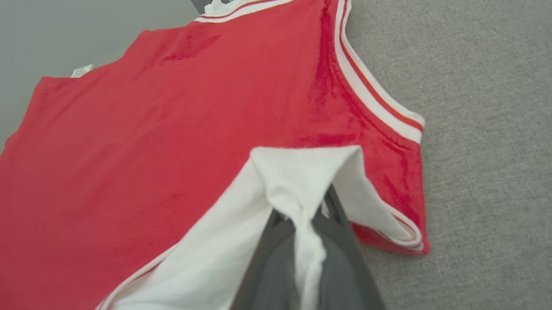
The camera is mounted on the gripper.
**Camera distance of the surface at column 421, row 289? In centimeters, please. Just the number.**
13.5

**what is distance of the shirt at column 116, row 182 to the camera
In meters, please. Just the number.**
0.237

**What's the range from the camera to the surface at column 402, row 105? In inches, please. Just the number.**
7.4

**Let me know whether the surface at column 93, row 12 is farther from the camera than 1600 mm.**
no

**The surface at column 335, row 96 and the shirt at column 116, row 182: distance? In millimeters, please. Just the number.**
175

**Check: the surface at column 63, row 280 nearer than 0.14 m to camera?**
no

